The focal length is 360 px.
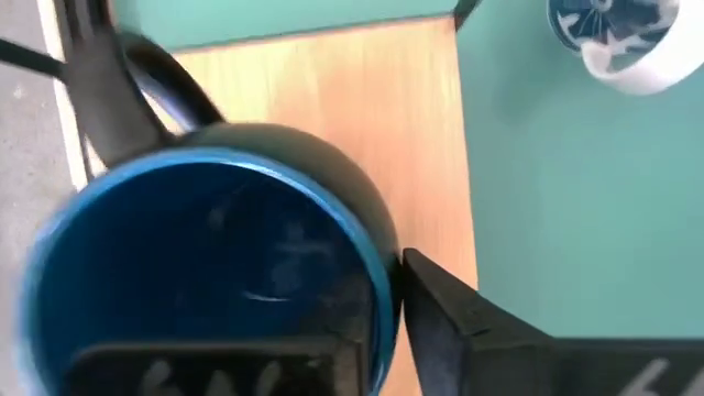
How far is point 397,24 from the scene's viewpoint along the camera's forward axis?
0.578 ft

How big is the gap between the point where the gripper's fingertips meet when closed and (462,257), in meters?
0.09

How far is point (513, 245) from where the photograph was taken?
0.23m

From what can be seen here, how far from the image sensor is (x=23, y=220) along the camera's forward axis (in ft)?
0.79

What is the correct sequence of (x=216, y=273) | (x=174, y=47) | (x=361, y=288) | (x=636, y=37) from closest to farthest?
(x=361, y=288) → (x=216, y=273) → (x=636, y=37) → (x=174, y=47)

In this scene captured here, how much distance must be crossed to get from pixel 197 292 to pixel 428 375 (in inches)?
3.33

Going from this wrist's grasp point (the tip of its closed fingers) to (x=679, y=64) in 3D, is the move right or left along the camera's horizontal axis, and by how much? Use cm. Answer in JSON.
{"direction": "right", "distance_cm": 11.1}

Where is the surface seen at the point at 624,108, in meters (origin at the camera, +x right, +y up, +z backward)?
(0.169, 0.059, -0.221)

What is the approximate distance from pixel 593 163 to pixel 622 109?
0.121ft

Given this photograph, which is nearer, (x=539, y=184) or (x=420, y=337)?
(x=420, y=337)

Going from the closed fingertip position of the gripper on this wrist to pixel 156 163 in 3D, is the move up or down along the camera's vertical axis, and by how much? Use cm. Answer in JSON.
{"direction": "up", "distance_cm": 2.7}

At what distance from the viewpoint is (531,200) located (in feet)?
0.75

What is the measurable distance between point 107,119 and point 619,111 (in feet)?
0.87

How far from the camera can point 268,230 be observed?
13.3 cm

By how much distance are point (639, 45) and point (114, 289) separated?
9.40 inches

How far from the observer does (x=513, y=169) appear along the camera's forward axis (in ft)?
0.75

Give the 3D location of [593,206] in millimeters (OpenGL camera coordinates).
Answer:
(155, -3, -229)

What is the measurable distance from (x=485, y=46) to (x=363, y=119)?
0.329 feet

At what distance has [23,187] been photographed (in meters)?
0.24

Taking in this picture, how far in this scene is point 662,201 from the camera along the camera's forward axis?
0.23m

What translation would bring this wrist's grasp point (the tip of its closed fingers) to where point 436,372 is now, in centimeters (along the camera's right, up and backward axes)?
(0.6, -1.5, 3.8)

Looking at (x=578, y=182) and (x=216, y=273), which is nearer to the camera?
(x=216, y=273)

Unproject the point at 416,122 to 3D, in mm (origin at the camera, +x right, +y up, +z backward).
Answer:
(31, 40, -181)

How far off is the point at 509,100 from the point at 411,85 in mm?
81

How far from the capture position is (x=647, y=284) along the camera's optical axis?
0.23 m

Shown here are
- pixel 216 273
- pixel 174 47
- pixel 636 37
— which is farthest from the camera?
pixel 174 47

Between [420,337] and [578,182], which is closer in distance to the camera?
[420,337]
